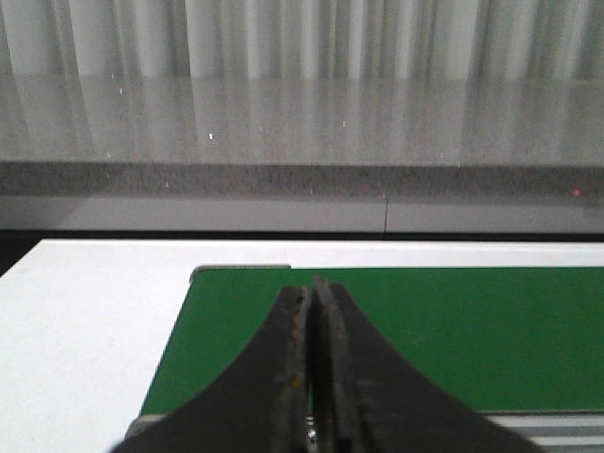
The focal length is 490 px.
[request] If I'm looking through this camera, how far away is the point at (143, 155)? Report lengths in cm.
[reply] Estimated at 58.7 cm.
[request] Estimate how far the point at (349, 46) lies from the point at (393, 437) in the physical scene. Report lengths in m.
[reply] Approximately 0.990 m.
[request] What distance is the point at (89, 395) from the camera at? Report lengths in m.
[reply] Its depth is about 0.373 m.
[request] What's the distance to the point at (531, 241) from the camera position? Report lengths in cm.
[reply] Close to 60.5 cm.
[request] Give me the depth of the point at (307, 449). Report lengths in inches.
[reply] 3.2 in, roughly.
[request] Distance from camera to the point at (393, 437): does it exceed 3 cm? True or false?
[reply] true
